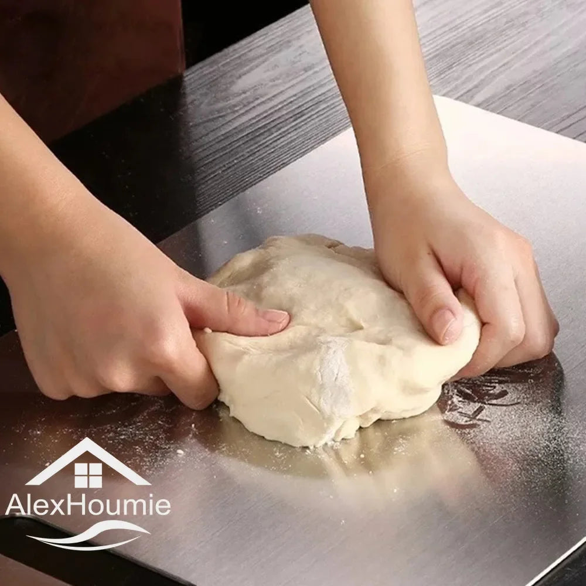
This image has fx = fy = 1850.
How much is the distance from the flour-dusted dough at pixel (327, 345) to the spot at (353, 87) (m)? Approx. 0.25 m.
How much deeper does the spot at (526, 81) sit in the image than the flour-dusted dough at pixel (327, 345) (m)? Approx. 0.44 m.
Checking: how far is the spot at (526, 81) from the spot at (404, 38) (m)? Approx. 0.32 m.
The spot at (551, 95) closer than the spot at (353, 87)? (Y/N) N.
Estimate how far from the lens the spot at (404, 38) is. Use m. Approx. 1.43 m.
